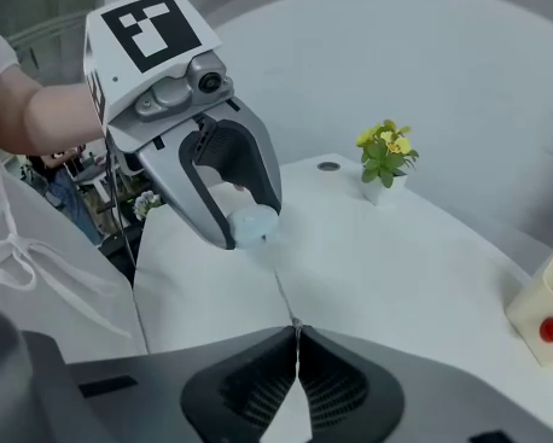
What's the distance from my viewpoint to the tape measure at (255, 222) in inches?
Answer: The camera sees the tape measure at (255, 222) at a depth of 6.2 inches.
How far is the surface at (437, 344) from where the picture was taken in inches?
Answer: The surface at (437, 344) has a depth from the camera of 5.1 inches.
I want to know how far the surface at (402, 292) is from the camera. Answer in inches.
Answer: In camera coordinates, the surface at (402, 292) has a depth of 7.5 inches.
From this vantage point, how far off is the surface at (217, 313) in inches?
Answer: The camera is separated from the surface at (217, 313) by 8.7 inches.
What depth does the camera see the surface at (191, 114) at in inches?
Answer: The distance from the camera to the surface at (191, 114) comes out to 5.1 inches.
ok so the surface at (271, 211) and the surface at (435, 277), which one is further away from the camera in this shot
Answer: Of the surface at (271, 211) and the surface at (435, 277), the camera is farther from the surface at (435, 277).
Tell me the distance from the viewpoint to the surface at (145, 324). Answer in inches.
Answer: The estimated depth of the surface at (145, 324) from the camera is 8.5 inches.
